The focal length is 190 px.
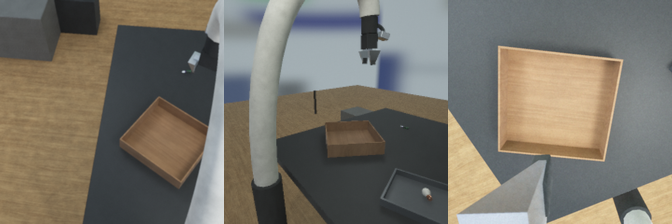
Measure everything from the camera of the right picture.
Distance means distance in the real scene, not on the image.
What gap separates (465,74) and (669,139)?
0.53 metres

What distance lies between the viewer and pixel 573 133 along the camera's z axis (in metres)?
0.48

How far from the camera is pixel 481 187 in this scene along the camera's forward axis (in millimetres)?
1409

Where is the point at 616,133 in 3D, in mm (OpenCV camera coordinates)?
(144, 56, 475)

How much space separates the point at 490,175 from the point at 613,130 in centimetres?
118.3

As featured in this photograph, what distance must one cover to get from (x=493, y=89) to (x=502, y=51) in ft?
0.35

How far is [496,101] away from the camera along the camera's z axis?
0.46 m

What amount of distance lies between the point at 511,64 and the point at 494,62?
40 mm

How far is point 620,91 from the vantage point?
444 millimetres

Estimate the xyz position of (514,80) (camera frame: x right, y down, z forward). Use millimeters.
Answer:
(-105, -74, 442)

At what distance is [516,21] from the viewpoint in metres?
0.41

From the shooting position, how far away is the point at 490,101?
463 mm

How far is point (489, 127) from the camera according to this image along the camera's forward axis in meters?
0.48

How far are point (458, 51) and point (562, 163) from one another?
1.210 feet

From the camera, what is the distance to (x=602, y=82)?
436mm

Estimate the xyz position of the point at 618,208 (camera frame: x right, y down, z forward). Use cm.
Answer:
(17.6, 28.9, 55.4)

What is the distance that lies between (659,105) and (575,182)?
0.30m

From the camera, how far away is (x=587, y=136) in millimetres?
476
